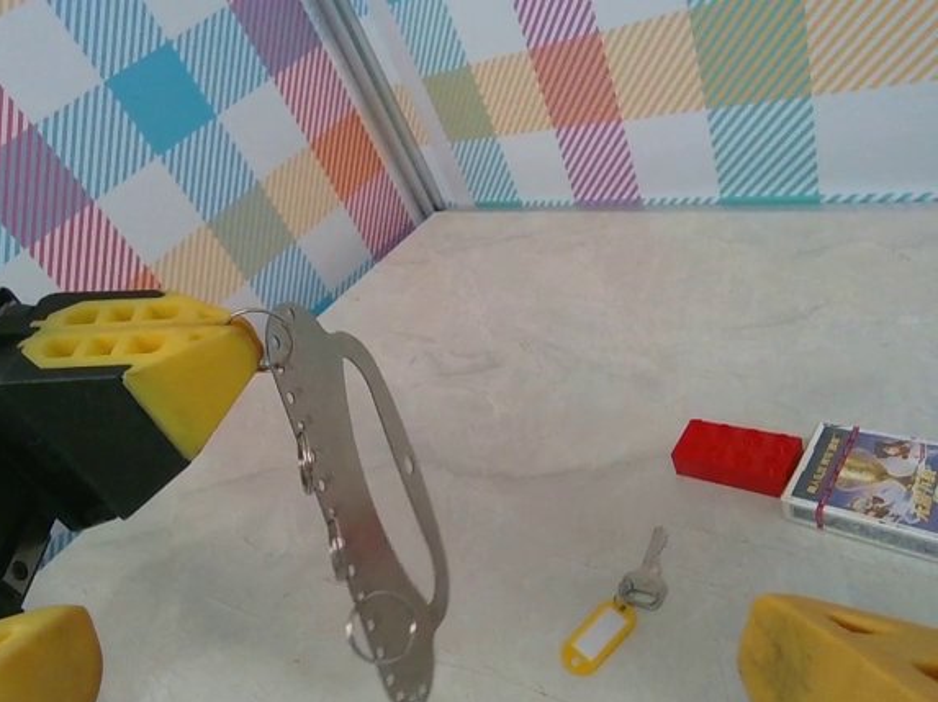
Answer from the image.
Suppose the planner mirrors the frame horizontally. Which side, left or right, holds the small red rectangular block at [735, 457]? left
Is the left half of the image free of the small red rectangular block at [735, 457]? yes
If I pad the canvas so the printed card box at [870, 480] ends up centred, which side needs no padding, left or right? left
